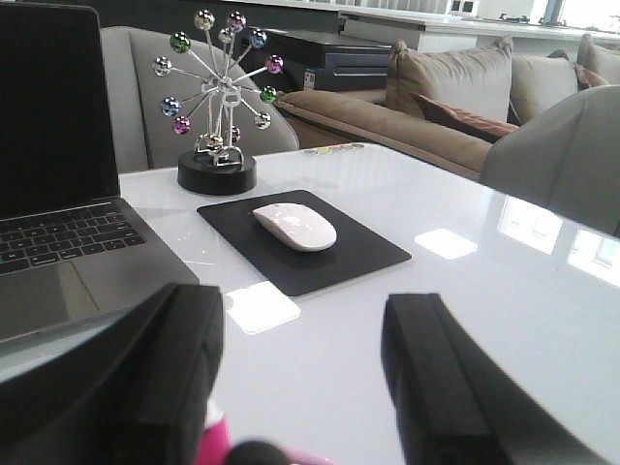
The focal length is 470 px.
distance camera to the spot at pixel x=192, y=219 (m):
0.549
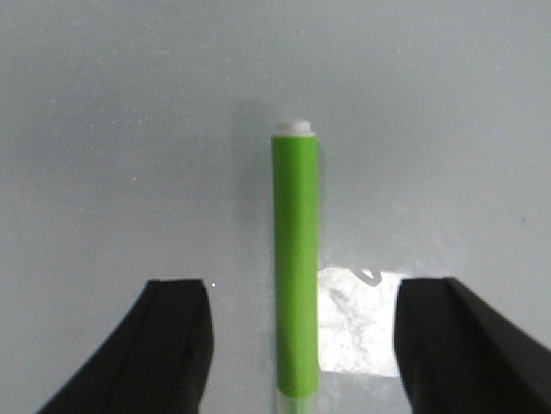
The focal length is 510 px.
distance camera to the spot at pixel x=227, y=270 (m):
0.191
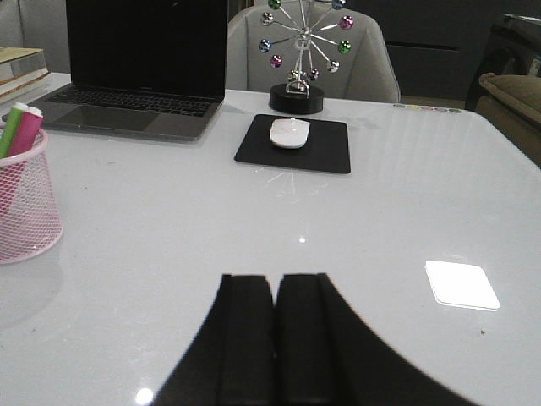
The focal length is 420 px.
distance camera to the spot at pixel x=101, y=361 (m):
0.289
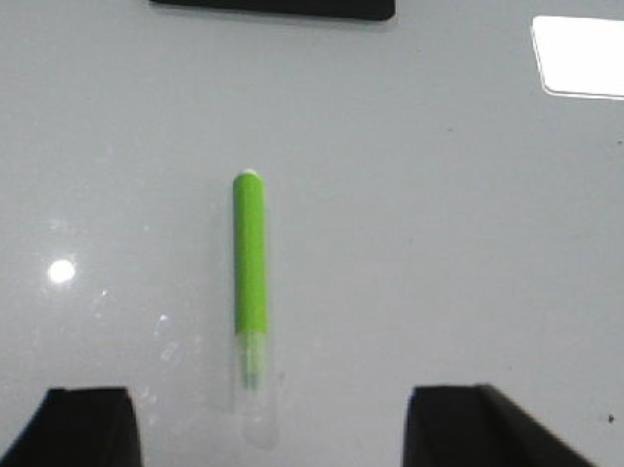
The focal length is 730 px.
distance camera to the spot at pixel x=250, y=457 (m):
0.318
